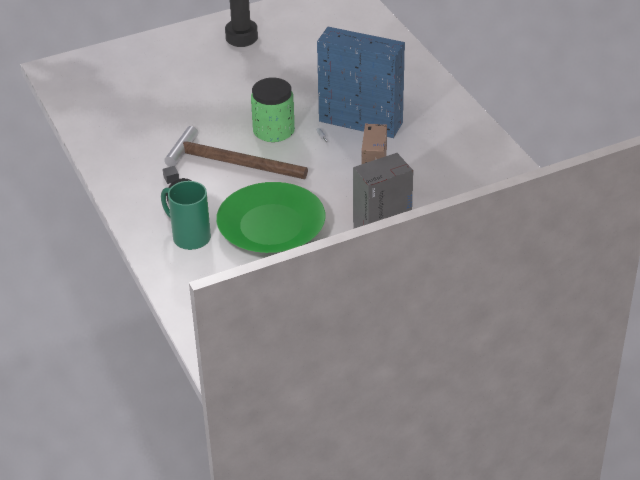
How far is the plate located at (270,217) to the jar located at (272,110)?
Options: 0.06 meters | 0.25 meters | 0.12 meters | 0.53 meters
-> 0.25 meters
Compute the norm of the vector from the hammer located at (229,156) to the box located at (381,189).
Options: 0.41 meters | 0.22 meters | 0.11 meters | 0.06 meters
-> 0.41 meters
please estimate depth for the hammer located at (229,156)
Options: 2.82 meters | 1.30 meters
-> 2.82 meters
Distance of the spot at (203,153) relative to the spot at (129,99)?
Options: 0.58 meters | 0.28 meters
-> 0.28 meters
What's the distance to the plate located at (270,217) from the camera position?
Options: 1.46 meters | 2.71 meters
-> 2.71 meters
